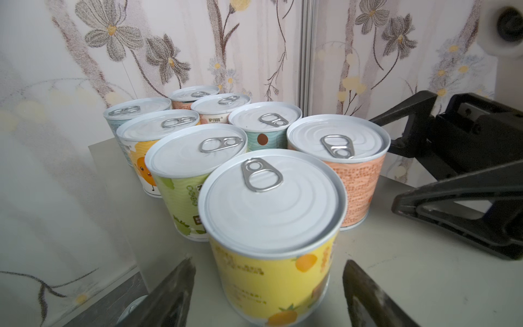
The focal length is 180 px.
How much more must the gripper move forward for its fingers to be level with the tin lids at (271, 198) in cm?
1.3cm
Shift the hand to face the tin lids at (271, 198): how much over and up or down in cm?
0.3cm to the right; 3.1cm up
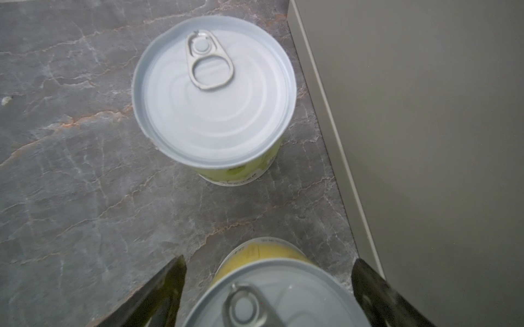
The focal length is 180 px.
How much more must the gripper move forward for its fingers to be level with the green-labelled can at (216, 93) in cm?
3.0cm
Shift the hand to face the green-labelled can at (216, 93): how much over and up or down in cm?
2.3cm to the left; 7.6cm up
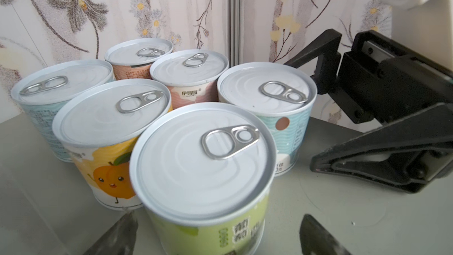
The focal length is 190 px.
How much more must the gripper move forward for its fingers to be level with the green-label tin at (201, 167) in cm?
0.9cm
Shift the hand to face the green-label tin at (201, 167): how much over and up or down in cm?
0.7cm to the left; 2.4cm up
